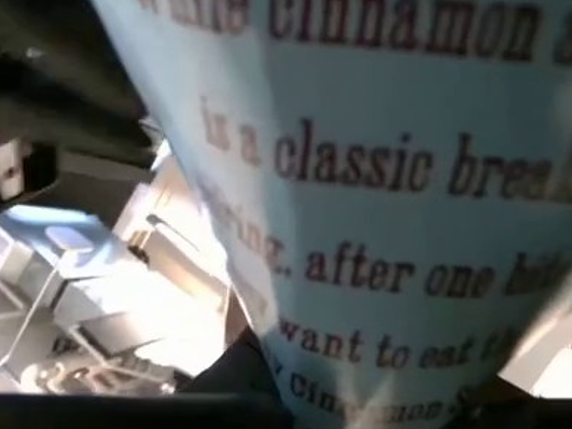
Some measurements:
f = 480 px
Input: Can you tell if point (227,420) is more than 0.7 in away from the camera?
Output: Yes
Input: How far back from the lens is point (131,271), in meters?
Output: 3.99 m
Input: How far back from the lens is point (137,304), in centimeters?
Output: 364 cm
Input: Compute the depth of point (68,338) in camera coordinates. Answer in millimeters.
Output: 3311 mm
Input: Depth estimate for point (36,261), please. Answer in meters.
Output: 3.54 m
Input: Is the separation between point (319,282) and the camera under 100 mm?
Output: Yes
